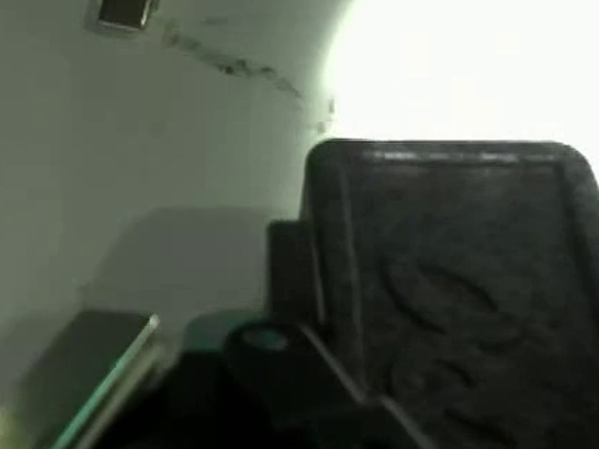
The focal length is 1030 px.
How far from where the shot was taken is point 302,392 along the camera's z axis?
110 millimetres

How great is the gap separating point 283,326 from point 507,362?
0.127 feet

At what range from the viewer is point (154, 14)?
0.713ft

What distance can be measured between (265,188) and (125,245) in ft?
0.100

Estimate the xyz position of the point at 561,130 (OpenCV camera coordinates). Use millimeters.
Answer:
(55, -20, 215)

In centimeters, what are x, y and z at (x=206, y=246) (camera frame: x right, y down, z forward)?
(-1.9, 0.4, 20.6)

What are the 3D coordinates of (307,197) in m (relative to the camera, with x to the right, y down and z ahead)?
(0.001, -0.004, 0.164)

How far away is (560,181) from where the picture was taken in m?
0.167

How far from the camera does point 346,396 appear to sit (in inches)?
4.27

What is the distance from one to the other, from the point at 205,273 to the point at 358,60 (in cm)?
5.6

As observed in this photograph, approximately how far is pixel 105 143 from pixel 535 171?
3.53 inches

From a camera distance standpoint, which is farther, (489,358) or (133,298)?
(133,298)

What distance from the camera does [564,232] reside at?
16.1 cm

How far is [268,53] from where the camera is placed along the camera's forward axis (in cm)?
21.6

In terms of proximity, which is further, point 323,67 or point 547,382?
point 323,67

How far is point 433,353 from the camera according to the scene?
14.7 centimetres

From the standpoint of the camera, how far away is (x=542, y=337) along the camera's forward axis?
5.88 inches

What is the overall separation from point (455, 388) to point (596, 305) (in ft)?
0.087

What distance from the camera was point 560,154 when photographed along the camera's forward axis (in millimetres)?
170
